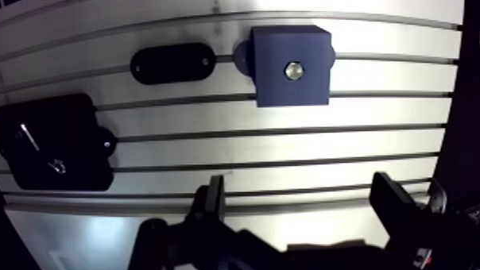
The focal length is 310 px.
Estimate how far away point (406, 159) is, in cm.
41.9
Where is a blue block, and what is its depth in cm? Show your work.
Pixel: (287, 44)
Opposite edges: (253, 66), (332, 64)
Size in pixels = sqrt((332 - 253)^2 + (66 - 64)^2) = 79 px
Physical size: about 7.7 cm
Depth = focal length * physical size / size in pixels = 310 * 7.7 / 79 = 30.2 cm
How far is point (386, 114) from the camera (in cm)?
38.3
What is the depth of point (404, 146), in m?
0.407
